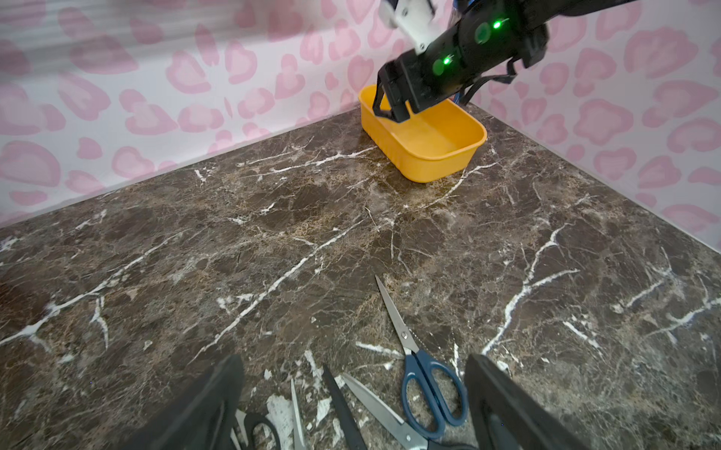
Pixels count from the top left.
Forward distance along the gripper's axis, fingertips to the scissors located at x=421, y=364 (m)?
0.118 meters.
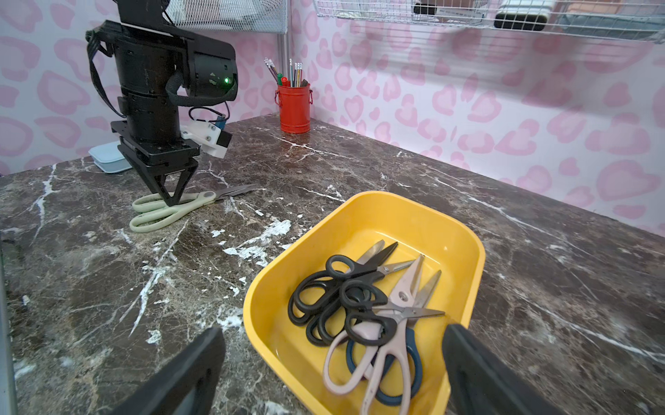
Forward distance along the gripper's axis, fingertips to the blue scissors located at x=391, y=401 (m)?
0.040 meters.
